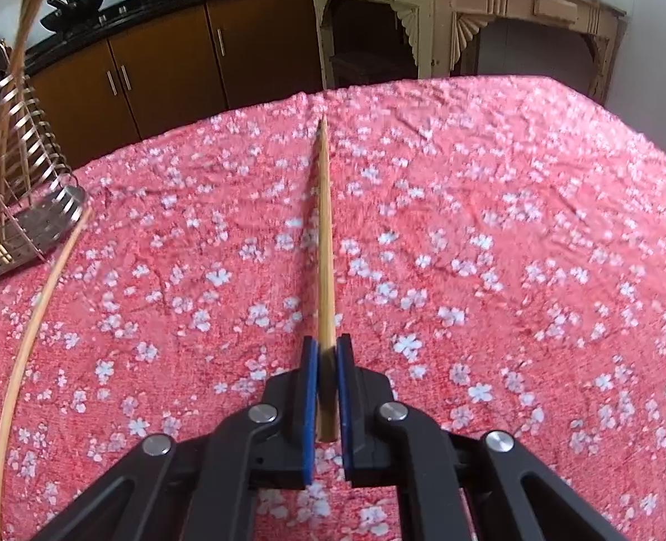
Query: which is nearer, pixel (401,364) or pixel (394,271)
Result: pixel (401,364)
Query: Could you figure out which of pixel (346,158) and pixel (137,343) is farther away?
Result: pixel (346,158)
Query: In this image, which is closer: pixel (89,406) or pixel (182,172)?
Result: pixel (89,406)
Query: How far away does pixel (263,135) sit from the point where this was shot?
Result: 27.0 cm
Query: Next, the distance between pixel (89,406) and pixel (182,172).
Result: 18.6 cm
